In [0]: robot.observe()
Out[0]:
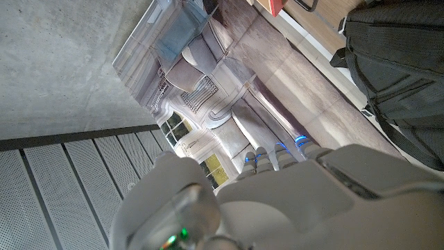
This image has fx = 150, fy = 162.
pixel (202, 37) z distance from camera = 767 mm.
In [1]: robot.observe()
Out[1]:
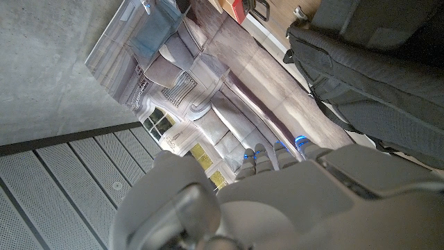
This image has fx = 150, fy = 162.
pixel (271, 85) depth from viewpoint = 737 mm.
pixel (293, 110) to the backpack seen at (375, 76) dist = 607 mm.
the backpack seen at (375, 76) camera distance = 151 mm.
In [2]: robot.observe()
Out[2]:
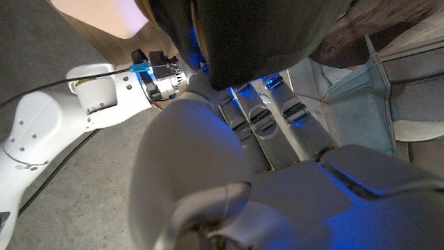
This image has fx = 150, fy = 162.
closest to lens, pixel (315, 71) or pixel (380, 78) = Pixel (380, 78).
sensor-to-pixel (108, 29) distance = 212 mm.
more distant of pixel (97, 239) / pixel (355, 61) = Pixel (97, 239).
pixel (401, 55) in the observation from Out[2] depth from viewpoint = 363 mm.
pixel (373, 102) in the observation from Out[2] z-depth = 466 mm.
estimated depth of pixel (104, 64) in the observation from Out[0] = 1052 mm.
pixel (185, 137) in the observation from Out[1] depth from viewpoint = 979 mm.
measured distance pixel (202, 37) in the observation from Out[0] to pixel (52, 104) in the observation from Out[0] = 1097 mm.
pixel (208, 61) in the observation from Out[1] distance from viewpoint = 846 mm.
